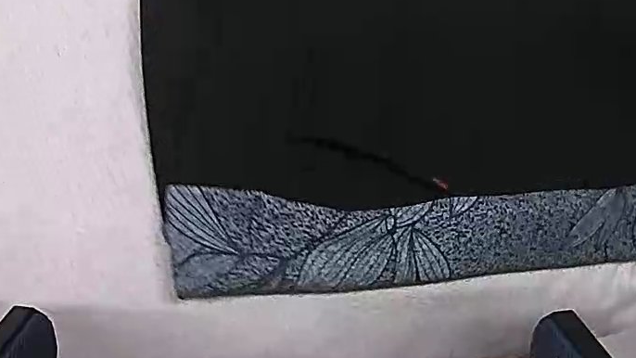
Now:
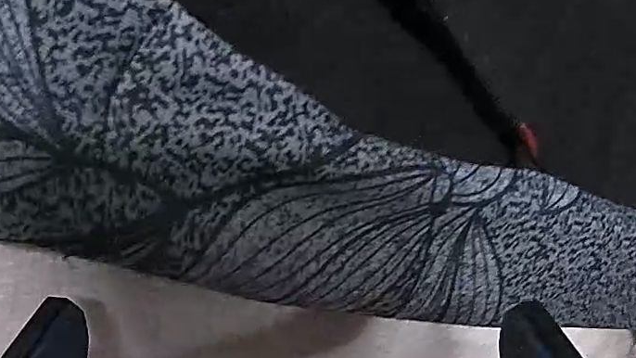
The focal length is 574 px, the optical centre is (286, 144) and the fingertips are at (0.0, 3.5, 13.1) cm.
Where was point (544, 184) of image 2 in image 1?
[450, 202]
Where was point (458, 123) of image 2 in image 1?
[399, 189]
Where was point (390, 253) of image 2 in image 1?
[378, 255]
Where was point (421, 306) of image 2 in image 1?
[404, 275]
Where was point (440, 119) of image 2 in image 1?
[388, 191]
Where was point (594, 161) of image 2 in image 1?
[498, 173]
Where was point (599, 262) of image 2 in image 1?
[503, 230]
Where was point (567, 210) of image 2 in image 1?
[468, 211]
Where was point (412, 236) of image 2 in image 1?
[385, 245]
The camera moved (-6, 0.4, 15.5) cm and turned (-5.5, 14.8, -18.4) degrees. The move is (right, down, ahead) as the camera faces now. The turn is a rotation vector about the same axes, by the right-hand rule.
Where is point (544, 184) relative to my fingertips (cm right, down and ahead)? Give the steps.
Same point in image 1: (450, 202)
Lens distortion: noticeable, but triangulation still works here
Corrected for the turn = (450, 202) rotated by (5.5, -14.8, 18.4) degrees = (282, 170)
Shift in x = 282 - 544 = -262 px
Pixels from centre = 282 - 286 = -4 px
Depth = (focal length × move right - pixels from centre × move ahead) / shift = (574 × (-6) - (-4) × 15.5) / (-262) = (-3444 - (-62)) / (-262) = -3382 / (-262) = 12.9 cm
Right of the camera ≈ 6.2 cm
Down from the camera ≈ 1.0 cm
Offset = (right, down, depth) - fingertips = (6.2, 1.0, 12.9) - (0.0, 3.5, 13.1) = (6.2, -2.5, -0.2) cm
Is that point where the fingertips would close? no
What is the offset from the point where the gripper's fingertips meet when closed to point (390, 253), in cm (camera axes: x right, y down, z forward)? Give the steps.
Same point in image 1: (378, 255)
Lens distortion: small
Corrected for the turn = (378, 255) rotated by (5.5, -14.8, 18.4) degrees = (200, 199)
Shift in x = 200 - 390 = -190 px
Pixels from centre = 200 - 286 = -86 px
Depth = (focal length × move right - pixels from centre × move ahead) / shift = (574 × (-6) - (-86) × 15.5) / (-190) = (-3444 - (-1333)) / (-190) = -2111 / (-190) = 11.1 cm
Right of the camera = (x - centre x) × depth / focal length = (390 - 286) × 11.1 / 574 = 2.0 cm
Down from the camera = (y - centre y) × depth / focal length = (253 - 144) × 11.1 / 574 = 2.1 cm
Offset = (right, down, depth) - fingertips = (2.0, 2.1, 11.1) - (0.0, 3.5, 13.1) = (2.0, -1.4, -2.0) cm
Is that point where the fingertips would close? no
